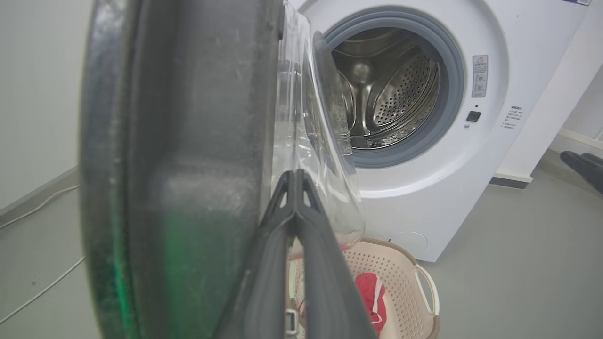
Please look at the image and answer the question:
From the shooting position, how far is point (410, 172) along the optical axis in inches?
22.62

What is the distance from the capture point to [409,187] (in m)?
0.587

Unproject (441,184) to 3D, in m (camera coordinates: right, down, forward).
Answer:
(0.344, 0.054, 0.558)

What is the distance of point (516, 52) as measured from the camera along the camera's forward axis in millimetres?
395

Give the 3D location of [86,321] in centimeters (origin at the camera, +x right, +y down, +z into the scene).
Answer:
(-50.5, 37.7, 51.2)

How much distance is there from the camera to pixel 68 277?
0.594 m

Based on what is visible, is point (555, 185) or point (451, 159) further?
point (555, 185)

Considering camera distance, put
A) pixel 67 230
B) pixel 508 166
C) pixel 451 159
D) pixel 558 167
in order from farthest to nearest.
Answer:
pixel 558 167 → pixel 508 166 → pixel 67 230 → pixel 451 159

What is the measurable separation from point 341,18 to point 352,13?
21mm

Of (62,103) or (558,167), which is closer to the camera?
(62,103)

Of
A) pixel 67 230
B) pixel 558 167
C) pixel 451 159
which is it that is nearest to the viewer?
pixel 451 159

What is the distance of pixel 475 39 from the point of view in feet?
1.352

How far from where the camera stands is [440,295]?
2.128ft

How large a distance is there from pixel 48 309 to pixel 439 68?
41.83 inches

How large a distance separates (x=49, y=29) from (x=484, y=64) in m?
1.219

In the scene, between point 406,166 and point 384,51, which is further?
point 384,51

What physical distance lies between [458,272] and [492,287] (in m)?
0.098

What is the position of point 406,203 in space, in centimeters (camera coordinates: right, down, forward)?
(27.7, 10.7, 60.3)

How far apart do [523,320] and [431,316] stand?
0.408 m

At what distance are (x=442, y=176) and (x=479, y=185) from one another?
0.091m

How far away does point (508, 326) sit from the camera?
1.915ft

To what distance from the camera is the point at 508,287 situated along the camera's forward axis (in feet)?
2.236

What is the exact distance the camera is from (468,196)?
22.17 inches
